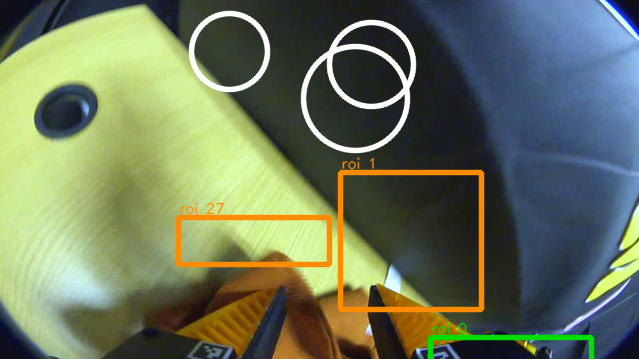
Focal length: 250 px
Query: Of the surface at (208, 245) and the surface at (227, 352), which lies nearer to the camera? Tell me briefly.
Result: It's the surface at (227, 352).
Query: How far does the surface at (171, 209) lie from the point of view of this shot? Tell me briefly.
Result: It's about 14.8 cm away.
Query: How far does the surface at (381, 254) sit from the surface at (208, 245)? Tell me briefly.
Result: I'd say 22.0 cm.
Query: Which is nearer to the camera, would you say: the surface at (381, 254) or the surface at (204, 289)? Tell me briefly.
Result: Pretty sure it's the surface at (204, 289).
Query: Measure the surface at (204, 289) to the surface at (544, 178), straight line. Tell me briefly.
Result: Looks like 23.3 cm.
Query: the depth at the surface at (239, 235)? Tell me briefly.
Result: Approximately 18.1 cm.
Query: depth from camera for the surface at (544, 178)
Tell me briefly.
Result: It's roughly 9.6 cm from the lens.
